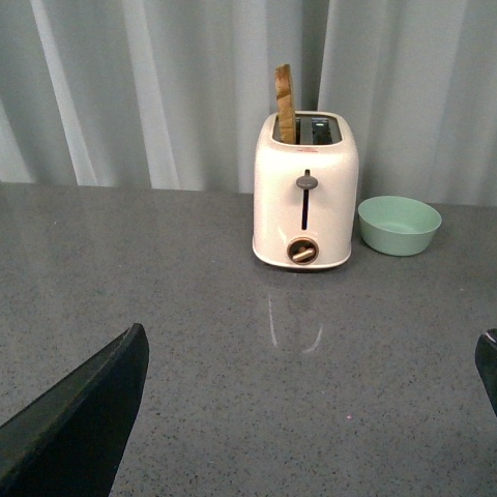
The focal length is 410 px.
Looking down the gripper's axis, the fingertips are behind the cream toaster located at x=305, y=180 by 360 mm.
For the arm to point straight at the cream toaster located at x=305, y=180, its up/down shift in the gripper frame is 89 mm down.
